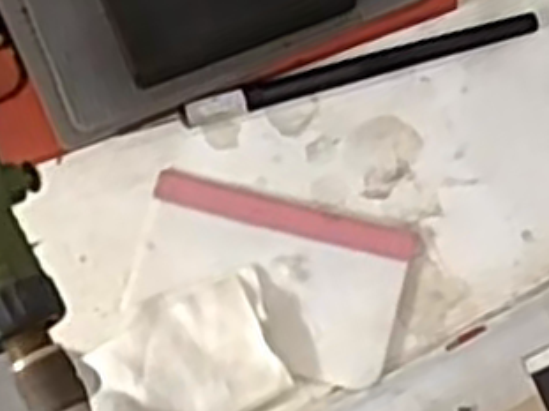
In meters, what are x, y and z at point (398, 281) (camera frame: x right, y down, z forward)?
(0.037, 0.023, 0.369)

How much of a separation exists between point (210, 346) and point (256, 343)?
14mm

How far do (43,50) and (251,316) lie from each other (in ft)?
0.348

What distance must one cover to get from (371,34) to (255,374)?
0.378 ft

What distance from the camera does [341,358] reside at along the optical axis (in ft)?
1.192

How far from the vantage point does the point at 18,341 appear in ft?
0.661

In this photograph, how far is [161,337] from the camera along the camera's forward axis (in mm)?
365

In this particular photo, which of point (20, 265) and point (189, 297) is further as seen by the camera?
point (189, 297)

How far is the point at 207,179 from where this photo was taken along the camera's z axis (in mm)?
382

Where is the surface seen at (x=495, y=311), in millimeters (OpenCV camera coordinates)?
(66, 32, 371)

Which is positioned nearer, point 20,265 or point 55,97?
point 20,265

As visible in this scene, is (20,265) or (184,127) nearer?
(20,265)

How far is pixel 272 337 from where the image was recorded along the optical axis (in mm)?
365

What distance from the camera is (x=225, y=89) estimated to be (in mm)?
384

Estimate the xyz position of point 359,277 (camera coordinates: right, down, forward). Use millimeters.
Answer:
(25, 22, 369)

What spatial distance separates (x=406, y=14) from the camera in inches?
15.46

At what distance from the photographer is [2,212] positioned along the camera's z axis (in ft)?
0.676

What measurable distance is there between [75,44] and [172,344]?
9.9cm

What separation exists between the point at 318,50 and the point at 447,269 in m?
0.080

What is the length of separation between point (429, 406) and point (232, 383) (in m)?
0.092

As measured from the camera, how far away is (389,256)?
37.2 centimetres
